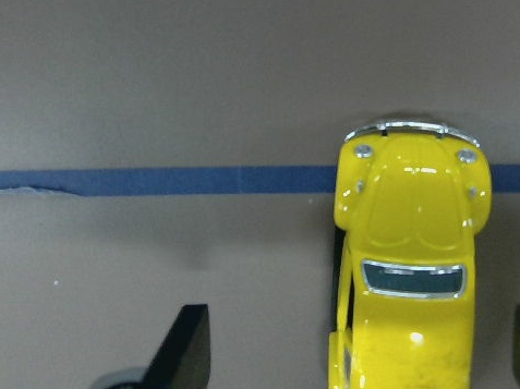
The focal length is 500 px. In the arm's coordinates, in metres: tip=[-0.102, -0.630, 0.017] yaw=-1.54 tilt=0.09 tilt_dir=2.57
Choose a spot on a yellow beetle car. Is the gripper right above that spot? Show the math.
Yellow beetle car: pixel (414, 178)
Where the gripper would land: (358, 316)
Gap right in the image ≈ 0.017 m
Gap up in the image ≈ 0.049 m
Image right, in the arm's axes = (cos(yaw), sin(yaw)) = (cos(-1.54), sin(-1.54)) = (0.031, -1.000)
Image up, in the arm's axes = (-sin(yaw), cos(yaw)) = (1.000, 0.031)
Move = gap right × image right + gap up × image up = 0.017 × (0.031, -1.000) + 0.049 × (1.000, 0.031) = (0.050, -0.015) m
Goal = tip + move = (-0.102, -0.630) + (0.050, -0.015) = (-0.052, -0.645) m
Length of the move = √(0.050² + (-0.015)²) = 0.052 m
Lined up (within 0.02 m)? 0.052 ≥ 0.02, so no
